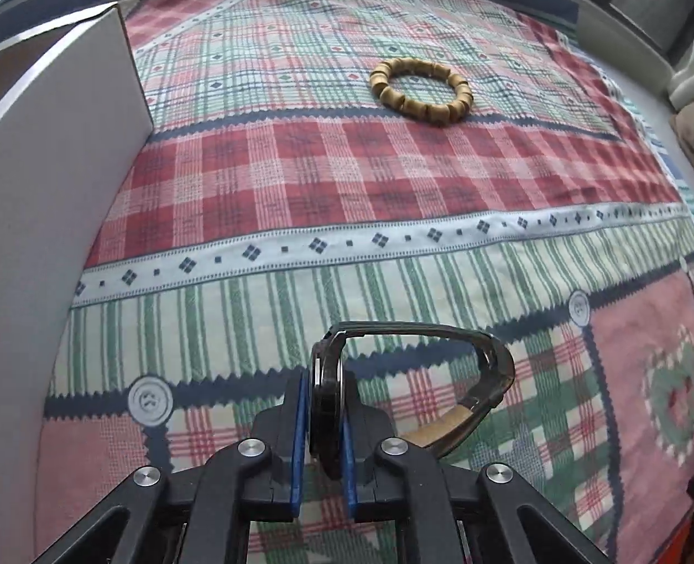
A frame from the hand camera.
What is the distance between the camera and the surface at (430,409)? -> 14.7 cm
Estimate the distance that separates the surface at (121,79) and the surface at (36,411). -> 18.4 cm
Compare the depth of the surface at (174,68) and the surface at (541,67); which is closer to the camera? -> The surface at (174,68)
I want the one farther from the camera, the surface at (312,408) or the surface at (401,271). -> The surface at (401,271)
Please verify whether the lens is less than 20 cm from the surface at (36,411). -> Yes
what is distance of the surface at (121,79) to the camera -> 13.6 cm
